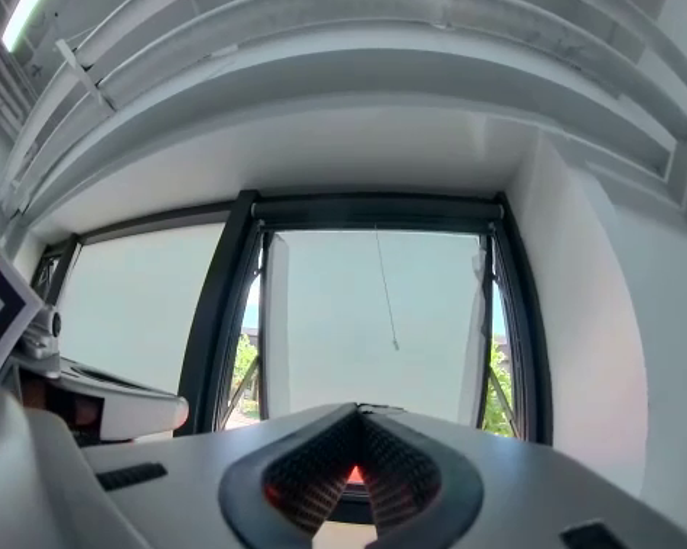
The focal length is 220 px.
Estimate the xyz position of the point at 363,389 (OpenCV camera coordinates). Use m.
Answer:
(0.070, 0.409, 0.710)

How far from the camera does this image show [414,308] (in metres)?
0.729

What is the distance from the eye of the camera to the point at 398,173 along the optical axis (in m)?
0.687

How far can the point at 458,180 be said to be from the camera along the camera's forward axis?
66.9 centimetres

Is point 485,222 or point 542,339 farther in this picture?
point 485,222

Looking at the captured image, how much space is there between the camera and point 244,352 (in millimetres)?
700

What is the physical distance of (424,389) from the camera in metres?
0.678

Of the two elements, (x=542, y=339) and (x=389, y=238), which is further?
(x=389, y=238)

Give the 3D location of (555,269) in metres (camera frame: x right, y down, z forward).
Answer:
(0.532, -0.024, 0.418)

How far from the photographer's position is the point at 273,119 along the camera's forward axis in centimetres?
54.8

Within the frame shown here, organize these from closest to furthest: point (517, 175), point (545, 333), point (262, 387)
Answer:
1. point (545, 333)
2. point (517, 175)
3. point (262, 387)

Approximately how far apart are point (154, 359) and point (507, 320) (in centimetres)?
133.9

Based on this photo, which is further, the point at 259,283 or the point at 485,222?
the point at 259,283

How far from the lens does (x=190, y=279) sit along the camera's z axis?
2.648ft

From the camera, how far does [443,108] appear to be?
47.1cm

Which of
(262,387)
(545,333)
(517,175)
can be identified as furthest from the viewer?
(262,387)

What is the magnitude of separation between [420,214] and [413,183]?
12.9cm

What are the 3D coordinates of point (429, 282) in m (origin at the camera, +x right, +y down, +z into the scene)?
(0.301, 0.025, 0.736)

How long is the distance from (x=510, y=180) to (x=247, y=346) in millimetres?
1090

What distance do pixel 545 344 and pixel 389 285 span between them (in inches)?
20.08

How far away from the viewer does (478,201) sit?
67.8cm

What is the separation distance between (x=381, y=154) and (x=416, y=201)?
0.183 meters

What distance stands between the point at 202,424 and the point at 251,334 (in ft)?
1.162
